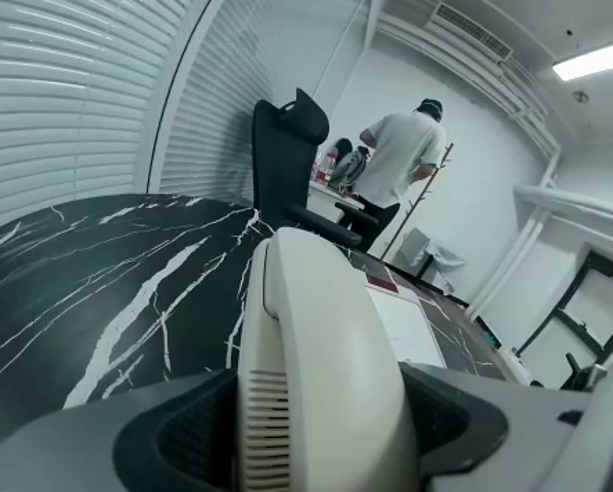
**Question:** How far back from the lens is point (460, 236)?
A. 1347 mm
B. 2434 mm
**Answer:** B. 2434 mm

**Question:** whether point (175, 126) is farther from the viewer than point (306, 175)
A. Yes
B. No
**Answer:** B. No

**Question:** Estimate the camera's range to point (295, 136).
A. 2593 mm
B. 847 mm
C. 1481 mm
**Answer:** B. 847 mm

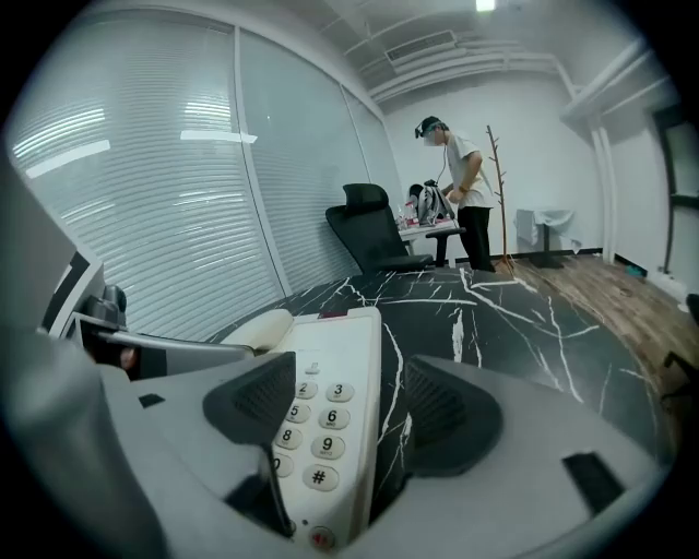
**Question:** How far back from the lens is point (233, 256)?
A. 480 mm
B. 282 mm
**Answer:** A. 480 mm

**Question:** whether point (413, 198) is farther from the viewer than the person at (460, 185)
A. Yes
B. No
**Answer:** A. Yes

**Question:** Estimate the camera's range to point (282, 214).
A. 647 mm
B. 1264 mm
**Answer:** A. 647 mm

